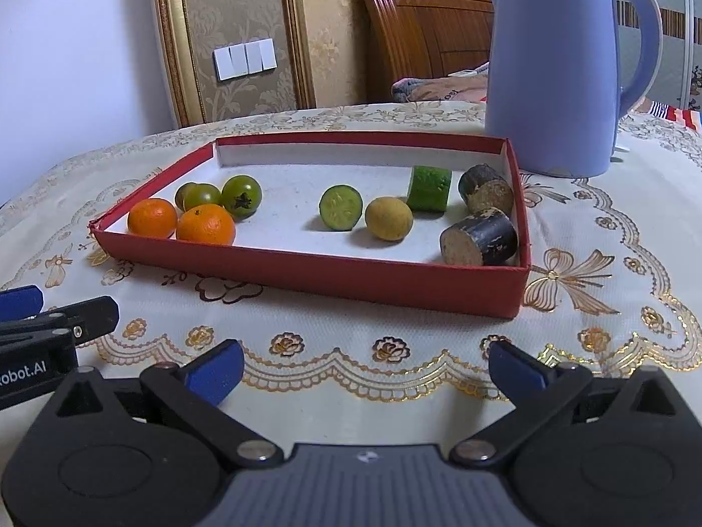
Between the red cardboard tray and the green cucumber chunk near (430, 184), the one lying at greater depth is the red cardboard tray.
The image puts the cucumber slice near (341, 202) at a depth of 0.256 m.
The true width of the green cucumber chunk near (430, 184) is 0.029 m.
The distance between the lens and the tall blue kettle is 0.296 m.
